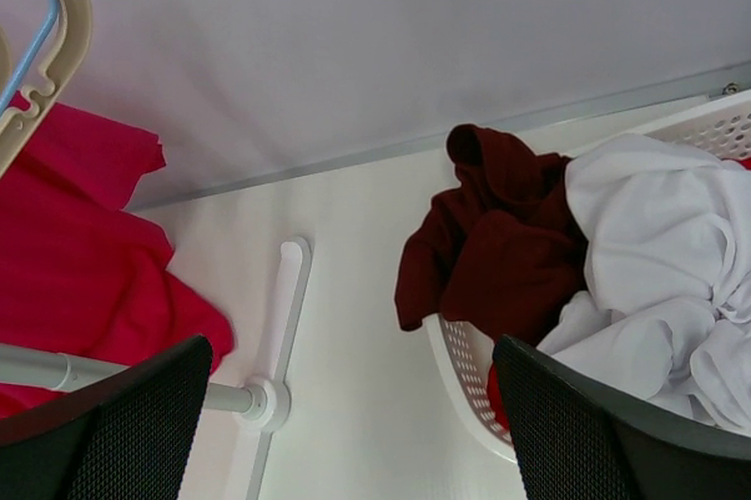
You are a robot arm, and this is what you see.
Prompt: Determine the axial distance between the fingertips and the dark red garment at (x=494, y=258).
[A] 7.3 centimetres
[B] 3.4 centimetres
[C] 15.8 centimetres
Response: C

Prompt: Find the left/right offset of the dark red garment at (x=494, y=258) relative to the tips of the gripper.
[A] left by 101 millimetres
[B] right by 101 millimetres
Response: B

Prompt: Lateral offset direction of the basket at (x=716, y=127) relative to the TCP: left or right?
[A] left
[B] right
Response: B

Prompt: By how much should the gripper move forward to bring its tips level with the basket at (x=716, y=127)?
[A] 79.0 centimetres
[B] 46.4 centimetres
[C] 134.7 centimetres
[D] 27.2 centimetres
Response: D

